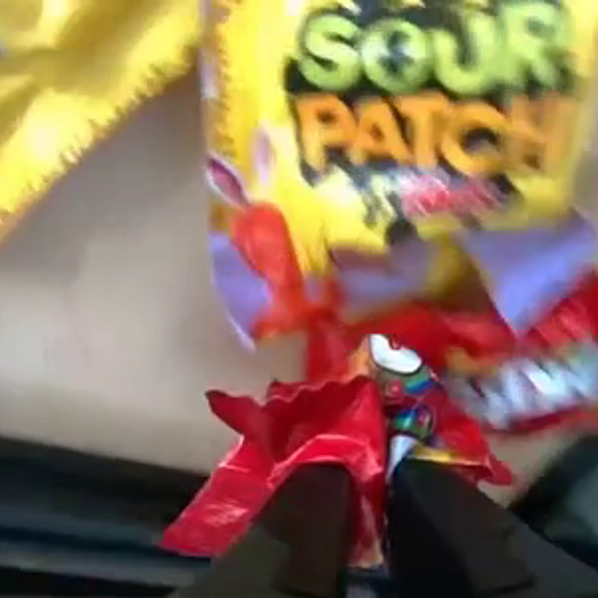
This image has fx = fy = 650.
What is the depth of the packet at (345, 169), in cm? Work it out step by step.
True size ≈ 5.6 cm
Edge pixels: (207, 169), (575, 169)
Apparent size = 575 − 207 = 368 px
Distance from the camera = focal length × true size / apparent size = 650 × 5.6 / 368 = 9.9 cm
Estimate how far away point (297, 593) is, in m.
0.060
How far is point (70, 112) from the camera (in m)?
0.094
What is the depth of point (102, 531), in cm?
16.0
